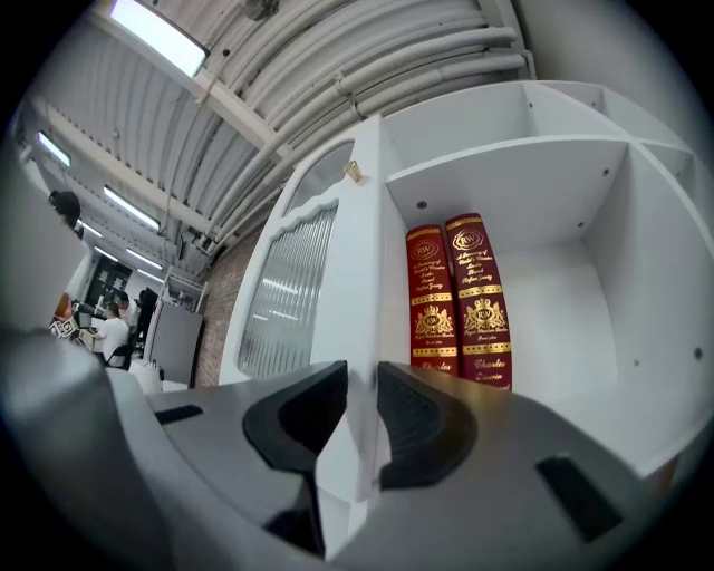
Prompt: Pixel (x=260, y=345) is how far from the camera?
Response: roughly 19.5 centimeters

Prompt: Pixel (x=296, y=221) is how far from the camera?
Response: roughly 27.2 centimeters

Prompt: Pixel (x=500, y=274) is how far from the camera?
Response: roughly 28.0 centimeters

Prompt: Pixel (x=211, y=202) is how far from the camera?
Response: roughly 182.9 centimeters

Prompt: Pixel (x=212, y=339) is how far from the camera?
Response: roughly 125.0 centimeters

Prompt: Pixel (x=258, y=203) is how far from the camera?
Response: roughly 142.0 centimeters

